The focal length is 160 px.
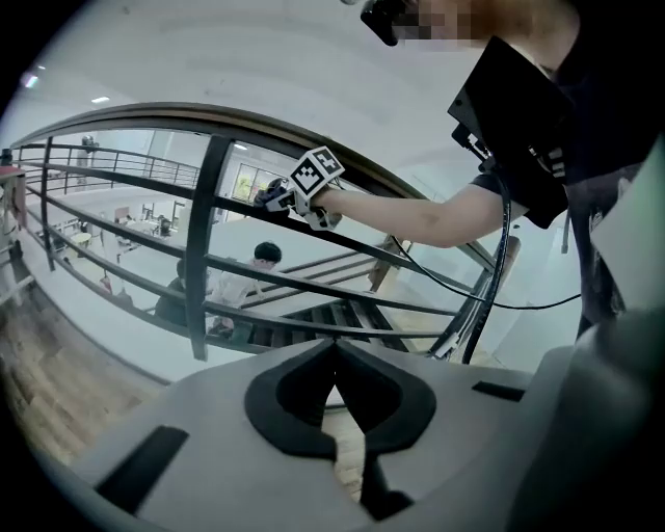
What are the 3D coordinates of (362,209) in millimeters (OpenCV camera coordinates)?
(58, -110, 299)

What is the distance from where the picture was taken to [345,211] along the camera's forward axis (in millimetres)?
319

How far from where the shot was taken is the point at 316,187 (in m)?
0.284

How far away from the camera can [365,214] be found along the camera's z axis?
0.989 feet

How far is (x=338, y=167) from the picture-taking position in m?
0.292

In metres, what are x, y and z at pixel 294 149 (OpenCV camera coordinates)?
(-0.096, -0.292, 0.337)

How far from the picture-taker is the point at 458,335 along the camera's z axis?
87.3cm

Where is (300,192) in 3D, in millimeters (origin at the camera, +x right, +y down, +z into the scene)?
(-63, -143, 291)

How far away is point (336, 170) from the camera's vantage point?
286mm

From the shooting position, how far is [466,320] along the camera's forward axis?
2.794 ft

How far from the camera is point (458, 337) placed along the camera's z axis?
87.8 centimetres

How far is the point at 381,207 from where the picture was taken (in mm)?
287
